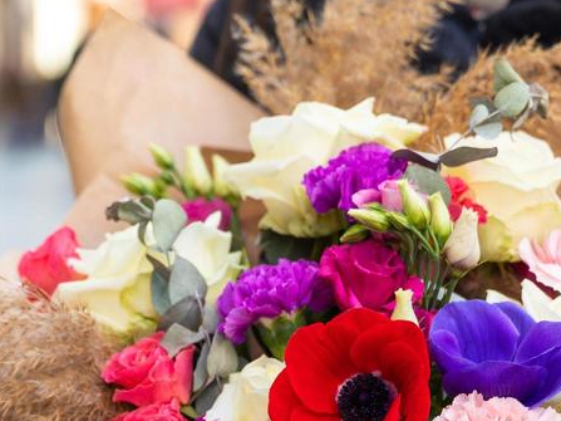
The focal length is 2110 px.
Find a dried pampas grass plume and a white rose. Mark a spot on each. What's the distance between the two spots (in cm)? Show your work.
Dried pampas grass plume: pixel (365, 15), depth ≈ 115.5 cm
White rose: pixel (308, 152), depth ≈ 107.6 cm
Offset in the image plane ≈ 9.1 cm
Depth offset = 115.5 - 107.6 = 7.9 cm
Straight-line distance = √(offset in the image plane² + depth offset²) = √(9.1² + 7.9²) = 12.1 cm
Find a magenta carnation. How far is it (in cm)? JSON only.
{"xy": [270, 295], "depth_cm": 102.2}
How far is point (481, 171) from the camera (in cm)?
106.7
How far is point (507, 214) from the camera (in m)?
1.064
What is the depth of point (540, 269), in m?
1.043
